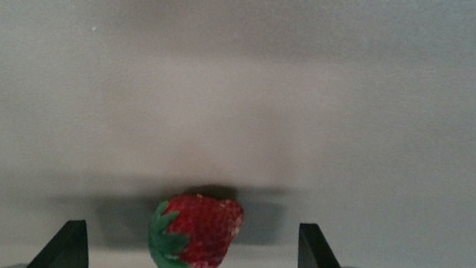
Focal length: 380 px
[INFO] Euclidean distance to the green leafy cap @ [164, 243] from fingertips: 36 millimeters
